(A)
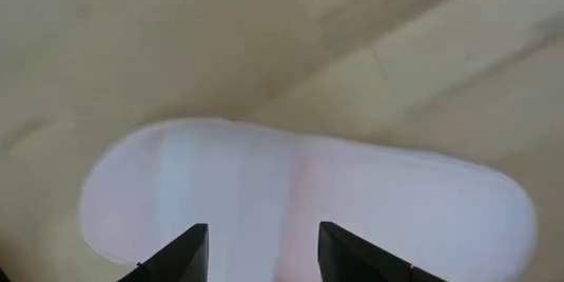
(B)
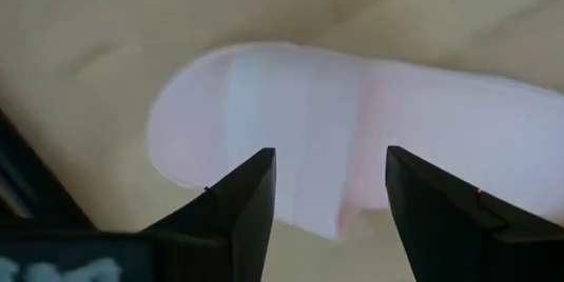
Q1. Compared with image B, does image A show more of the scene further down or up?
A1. up

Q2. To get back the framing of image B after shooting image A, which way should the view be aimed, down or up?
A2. down

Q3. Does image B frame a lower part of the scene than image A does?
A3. yes

